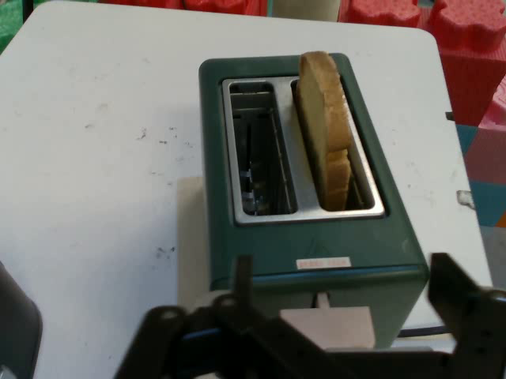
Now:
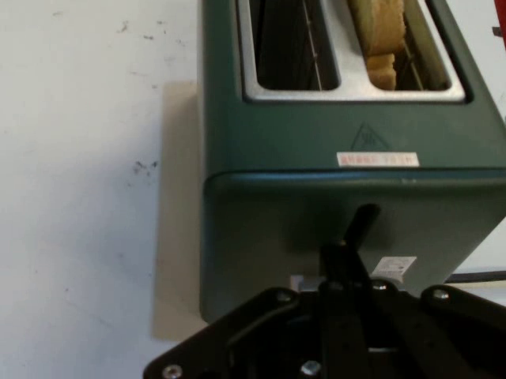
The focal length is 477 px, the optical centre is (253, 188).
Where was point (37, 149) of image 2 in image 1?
[79, 243]
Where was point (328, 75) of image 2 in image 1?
[292, 199]
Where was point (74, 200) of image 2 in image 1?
[110, 284]
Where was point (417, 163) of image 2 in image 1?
[349, 264]
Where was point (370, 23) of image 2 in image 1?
[318, 162]
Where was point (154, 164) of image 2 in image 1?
[172, 249]
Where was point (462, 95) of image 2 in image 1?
[382, 210]
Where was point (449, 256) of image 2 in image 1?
[389, 321]
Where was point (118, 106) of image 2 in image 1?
[142, 202]
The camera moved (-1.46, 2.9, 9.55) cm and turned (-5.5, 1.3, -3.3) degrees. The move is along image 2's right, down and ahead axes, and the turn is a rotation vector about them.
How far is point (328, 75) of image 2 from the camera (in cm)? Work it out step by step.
Match in image 1: (292, 199)
Lens distortion: small
Without the rotation = (292, 199) rotated by (5.5, -1.3, 3.3) degrees = (282, 155)
Parallax in y = 155 - 75 = 80 px
Pixels from centre = 155 - 188 = -33 px
Depth = (focal length * move down - pixels from centre * move ahead) / parallax = (477 * 2.9 - (-33) * 9.55) / 80 = (1383.3 - (-315.15)) / 80 = 1698.45 / 80 = 21.2 cm
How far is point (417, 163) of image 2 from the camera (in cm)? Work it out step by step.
Match in image 1: (349, 264)
Lens distortion: small
Without the rotation = (349, 264) rotated by (5.5, -1.3, 3.3) degrees = (334, 222)
Parallax in x = 334 - 417 = -83 px
Pixels from centre = 334 - 253 = 81 px
Depth = (focal length * move right - pixels from centre * move ahead) / parallax = (477 * (-1.46) - 81 * 9.55) / (-83) = (-696.42 - 773.55) / (-83) = -1469.97 / (-83) = 17.7 cm
